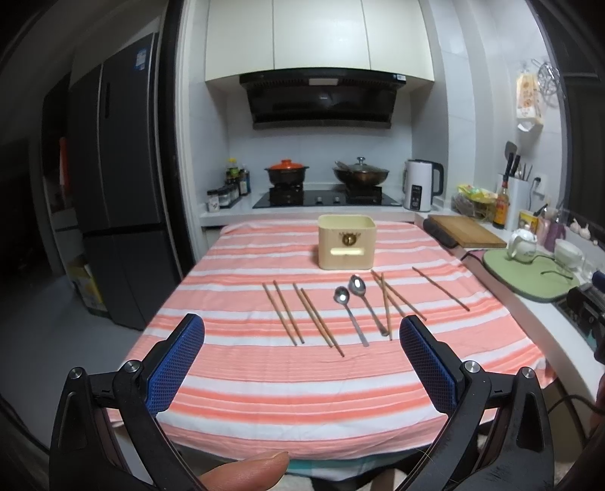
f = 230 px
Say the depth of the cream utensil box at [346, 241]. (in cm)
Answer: Roughly 62.8 cm
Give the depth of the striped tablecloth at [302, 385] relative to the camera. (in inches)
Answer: Roughly 12.8 in
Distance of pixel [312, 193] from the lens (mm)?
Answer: Roughly 1389 mm
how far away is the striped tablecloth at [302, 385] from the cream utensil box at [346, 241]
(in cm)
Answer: Roughly 40.2 cm
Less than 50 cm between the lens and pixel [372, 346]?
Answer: Yep
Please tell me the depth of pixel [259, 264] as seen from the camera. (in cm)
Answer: Roughly 70.7 cm
